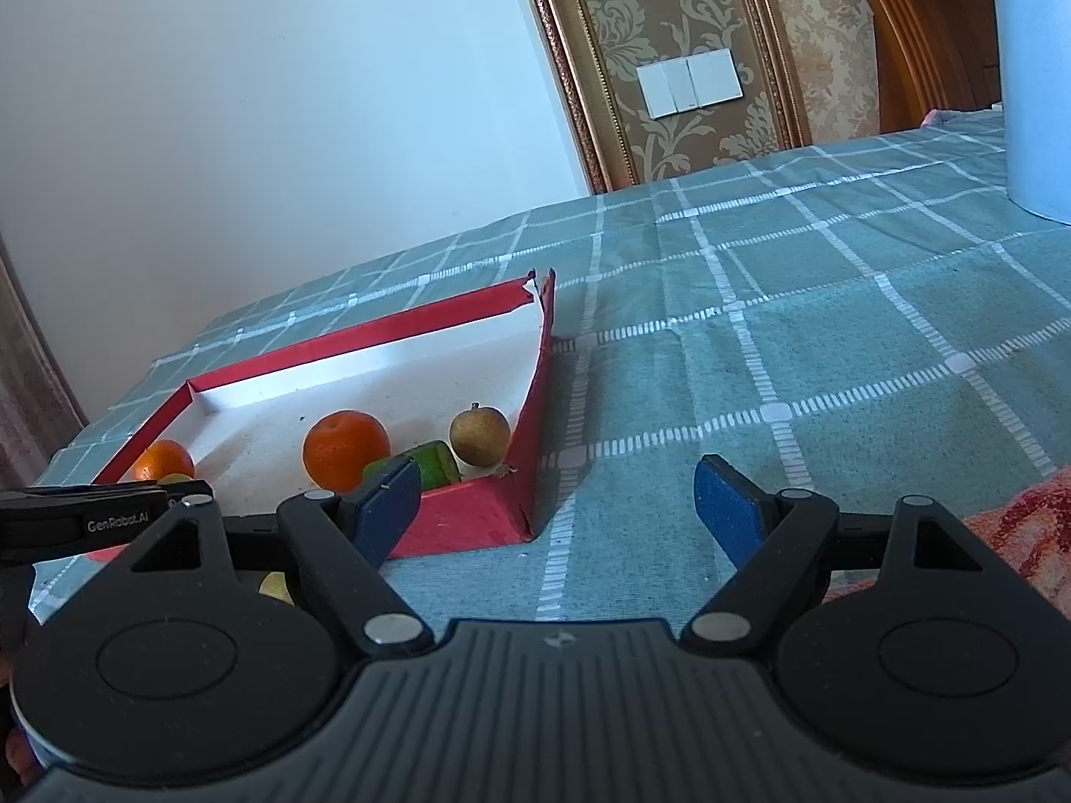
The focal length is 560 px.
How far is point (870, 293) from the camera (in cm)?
27.6
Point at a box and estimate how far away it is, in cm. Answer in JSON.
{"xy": [412, 367], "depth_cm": 35.7}
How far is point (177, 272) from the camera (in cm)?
88.0
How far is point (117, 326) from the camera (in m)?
0.88
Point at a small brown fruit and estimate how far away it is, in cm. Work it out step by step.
Position in the image: (479, 435)
Edge pixels: (471, 465), (486, 407)
Apparent span = √((486 − 471)² + (465 − 407)²) = 60 px
True span ≈ 2.6 cm
Depth = focal length × true span / apparent span = 560 × 2.6 / 60 = 24.3 cm
